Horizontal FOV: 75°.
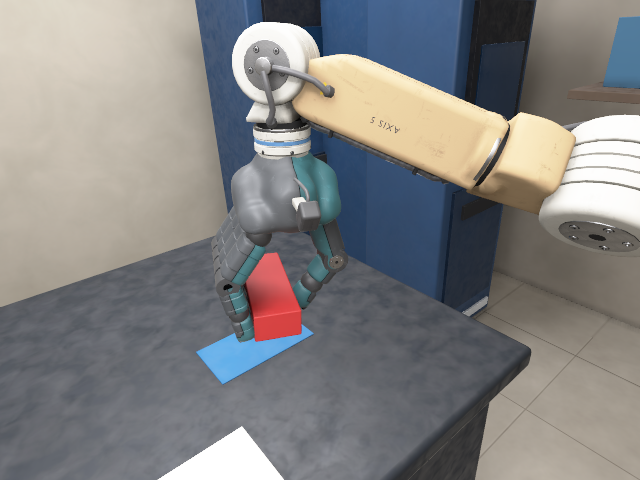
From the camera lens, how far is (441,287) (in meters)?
2.03

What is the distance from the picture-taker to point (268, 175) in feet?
1.39

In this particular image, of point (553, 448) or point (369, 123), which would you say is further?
point (553, 448)

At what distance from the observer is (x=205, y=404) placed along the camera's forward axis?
0.74 m

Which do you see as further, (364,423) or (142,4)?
(142,4)

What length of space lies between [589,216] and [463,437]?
681mm

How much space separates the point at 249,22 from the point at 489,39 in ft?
3.44

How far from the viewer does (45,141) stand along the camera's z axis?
91.62 inches

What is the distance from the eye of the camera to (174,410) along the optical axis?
0.73 m

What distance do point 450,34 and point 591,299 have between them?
1755mm

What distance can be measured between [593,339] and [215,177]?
2.56 meters

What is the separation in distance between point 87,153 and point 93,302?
5.816ft

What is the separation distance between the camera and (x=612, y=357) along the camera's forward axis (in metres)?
2.06

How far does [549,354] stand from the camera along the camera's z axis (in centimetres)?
209.2

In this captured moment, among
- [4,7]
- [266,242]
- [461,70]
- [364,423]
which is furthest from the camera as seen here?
[4,7]

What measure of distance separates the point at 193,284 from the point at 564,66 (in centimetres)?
213.6

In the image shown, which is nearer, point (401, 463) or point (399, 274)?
point (401, 463)

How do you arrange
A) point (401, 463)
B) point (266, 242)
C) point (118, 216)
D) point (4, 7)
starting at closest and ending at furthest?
point (266, 242), point (401, 463), point (4, 7), point (118, 216)

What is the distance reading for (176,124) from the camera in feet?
9.03

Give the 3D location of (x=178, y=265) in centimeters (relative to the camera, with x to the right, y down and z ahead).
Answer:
(-41.1, 7.4, 120.7)

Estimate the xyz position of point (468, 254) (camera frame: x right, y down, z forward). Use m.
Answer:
(0.738, 0.072, 2.068)

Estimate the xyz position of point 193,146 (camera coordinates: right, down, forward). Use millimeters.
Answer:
(-874, -646, 2874)

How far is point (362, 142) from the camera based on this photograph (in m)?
0.40
